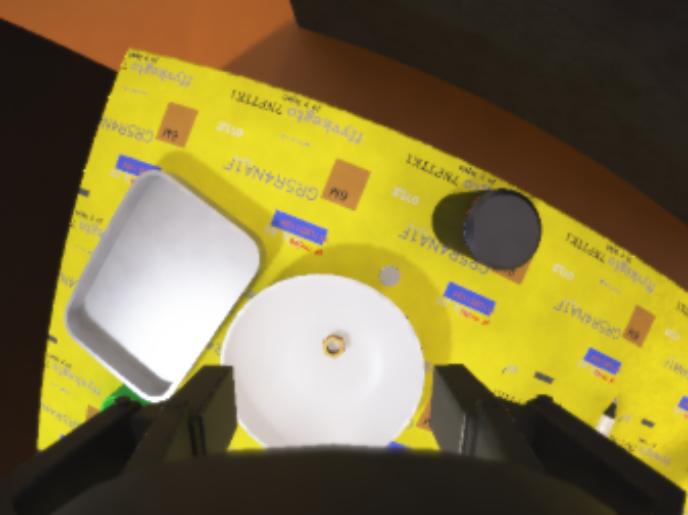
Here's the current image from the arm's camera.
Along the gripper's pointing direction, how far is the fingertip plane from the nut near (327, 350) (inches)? approximately 10.4 inches
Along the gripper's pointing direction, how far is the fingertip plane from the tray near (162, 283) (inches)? approximately 11.0 inches
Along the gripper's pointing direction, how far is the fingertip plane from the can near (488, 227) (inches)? approximately 5.2 inches
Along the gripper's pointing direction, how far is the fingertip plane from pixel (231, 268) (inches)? approximately 10.8 inches
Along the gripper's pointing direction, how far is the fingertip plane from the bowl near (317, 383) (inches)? approximately 10.7 inches
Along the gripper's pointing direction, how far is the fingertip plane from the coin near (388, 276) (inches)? approximately 10.6 inches
